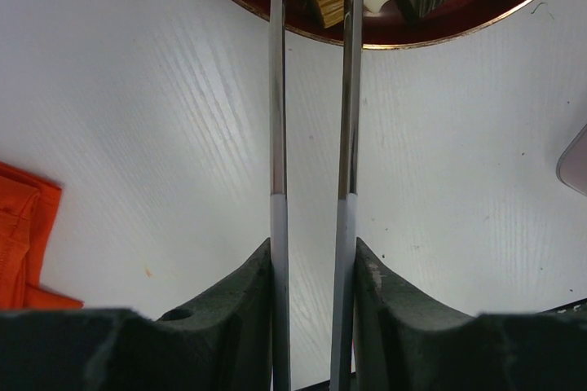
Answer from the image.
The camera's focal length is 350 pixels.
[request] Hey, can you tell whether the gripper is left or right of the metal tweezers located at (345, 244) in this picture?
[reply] left
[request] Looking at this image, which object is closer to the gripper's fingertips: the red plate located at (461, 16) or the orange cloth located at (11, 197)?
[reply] red plate
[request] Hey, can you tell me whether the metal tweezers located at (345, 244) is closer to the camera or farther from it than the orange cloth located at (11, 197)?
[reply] closer
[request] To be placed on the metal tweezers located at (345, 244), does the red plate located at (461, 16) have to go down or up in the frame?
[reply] down
